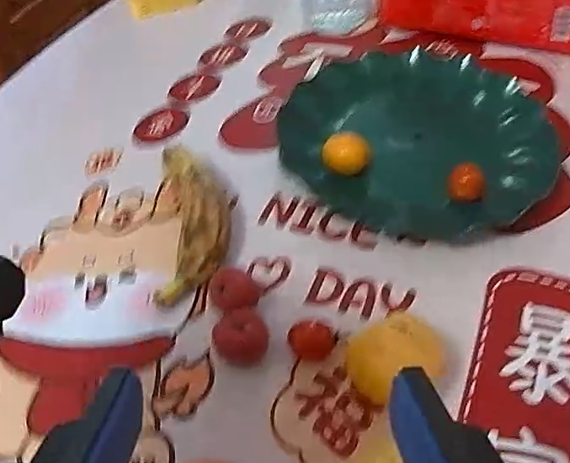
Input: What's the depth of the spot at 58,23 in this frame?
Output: 1483 millimetres
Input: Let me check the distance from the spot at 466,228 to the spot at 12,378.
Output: 337 millimetres
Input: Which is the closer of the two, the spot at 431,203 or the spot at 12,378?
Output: the spot at 12,378
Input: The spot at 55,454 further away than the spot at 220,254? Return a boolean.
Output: false
